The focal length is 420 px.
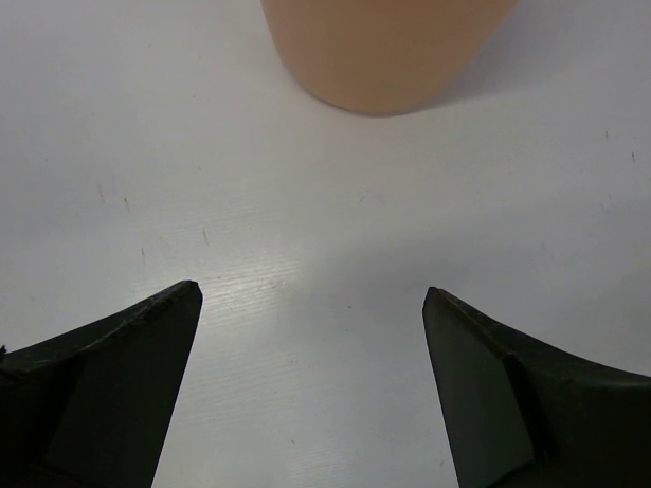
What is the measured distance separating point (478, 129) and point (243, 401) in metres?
0.363

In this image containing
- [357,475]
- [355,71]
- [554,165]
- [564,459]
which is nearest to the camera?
[564,459]

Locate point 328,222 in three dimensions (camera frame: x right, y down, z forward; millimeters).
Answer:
(3, -21, 418)

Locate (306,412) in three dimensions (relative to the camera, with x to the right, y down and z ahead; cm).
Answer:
(-1.9, 16.4, 40.4)

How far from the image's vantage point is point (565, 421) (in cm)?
6.1

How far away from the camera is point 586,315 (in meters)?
0.421

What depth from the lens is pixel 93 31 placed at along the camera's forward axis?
0.425m

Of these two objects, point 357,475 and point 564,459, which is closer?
point 564,459

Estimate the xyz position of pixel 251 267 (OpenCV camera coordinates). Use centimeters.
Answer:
(-7.3, 2.3, 41.3)

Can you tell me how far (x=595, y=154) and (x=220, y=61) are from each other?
0.403 metres

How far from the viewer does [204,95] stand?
0.424 metres

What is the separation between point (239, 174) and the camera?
419 millimetres

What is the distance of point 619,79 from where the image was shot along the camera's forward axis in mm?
440

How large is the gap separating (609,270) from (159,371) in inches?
18.11

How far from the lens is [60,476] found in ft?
0.249

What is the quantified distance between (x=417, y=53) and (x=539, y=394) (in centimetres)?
27.6

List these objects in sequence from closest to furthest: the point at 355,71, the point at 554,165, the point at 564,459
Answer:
1. the point at 564,459
2. the point at 355,71
3. the point at 554,165

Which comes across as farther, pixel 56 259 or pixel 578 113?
pixel 578 113

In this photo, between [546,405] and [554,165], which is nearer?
[546,405]

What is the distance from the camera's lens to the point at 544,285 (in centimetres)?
42.2

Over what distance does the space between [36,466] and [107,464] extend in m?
0.023

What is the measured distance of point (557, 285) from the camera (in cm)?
42.2

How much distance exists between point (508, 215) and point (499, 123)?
0.097 metres
